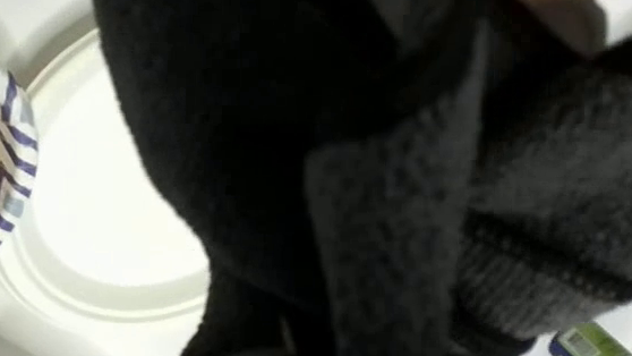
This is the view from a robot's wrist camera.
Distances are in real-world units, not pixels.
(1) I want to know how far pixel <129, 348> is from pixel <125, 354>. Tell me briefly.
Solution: approx 5 millimeters
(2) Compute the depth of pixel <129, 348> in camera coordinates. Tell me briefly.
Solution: Roughly 525 millimeters from the viewpoint.
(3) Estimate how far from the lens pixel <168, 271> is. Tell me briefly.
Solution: Somewhere near 506 millimeters.
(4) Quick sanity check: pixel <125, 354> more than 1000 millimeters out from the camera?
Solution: No.
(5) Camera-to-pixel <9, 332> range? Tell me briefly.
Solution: Depth: 472 millimeters.
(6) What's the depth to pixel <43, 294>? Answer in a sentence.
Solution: It's 451 millimeters away.
